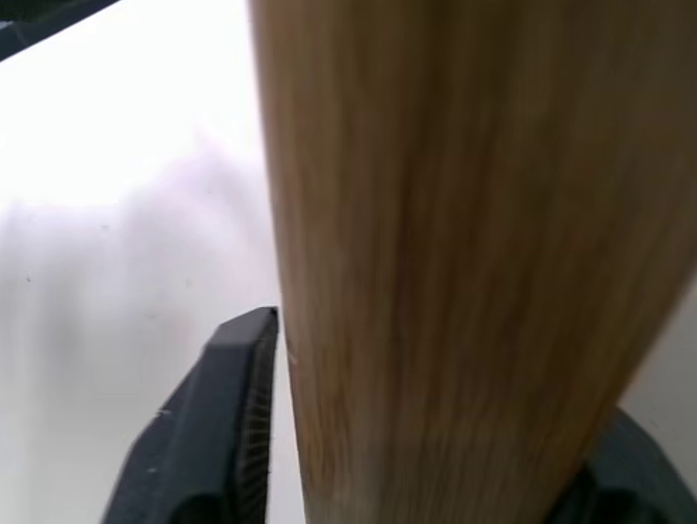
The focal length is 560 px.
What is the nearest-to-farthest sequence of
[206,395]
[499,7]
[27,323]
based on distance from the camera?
[499,7], [206,395], [27,323]

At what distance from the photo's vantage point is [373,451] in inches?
2.47

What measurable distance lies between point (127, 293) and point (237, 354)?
0.163m

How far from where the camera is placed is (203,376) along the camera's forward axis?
0.231ft

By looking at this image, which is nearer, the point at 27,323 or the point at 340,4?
the point at 340,4

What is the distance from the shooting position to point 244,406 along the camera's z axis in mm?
67

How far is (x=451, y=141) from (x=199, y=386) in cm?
4.3

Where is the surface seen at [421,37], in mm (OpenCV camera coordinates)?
(6, -19, 48)

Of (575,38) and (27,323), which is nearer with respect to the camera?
(575,38)

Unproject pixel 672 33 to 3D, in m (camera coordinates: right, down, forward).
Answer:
(0.027, -0.019, 0.047)

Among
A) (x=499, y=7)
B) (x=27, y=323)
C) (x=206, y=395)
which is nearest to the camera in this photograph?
(x=499, y=7)

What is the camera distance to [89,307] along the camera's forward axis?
0.222 m

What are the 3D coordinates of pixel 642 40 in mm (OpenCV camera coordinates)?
(25, -19, 48)

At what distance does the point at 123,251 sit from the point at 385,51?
8.63 inches

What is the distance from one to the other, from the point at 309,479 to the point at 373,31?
0.057 meters

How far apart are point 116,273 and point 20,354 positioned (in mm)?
49

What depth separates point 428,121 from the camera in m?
0.051

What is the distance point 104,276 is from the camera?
232 mm

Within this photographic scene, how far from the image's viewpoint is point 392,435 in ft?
0.199

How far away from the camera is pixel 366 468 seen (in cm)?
6.5

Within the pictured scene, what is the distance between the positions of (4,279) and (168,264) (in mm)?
106

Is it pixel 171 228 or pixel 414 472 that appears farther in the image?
pixel 171 228

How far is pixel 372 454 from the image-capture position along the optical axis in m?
0.063
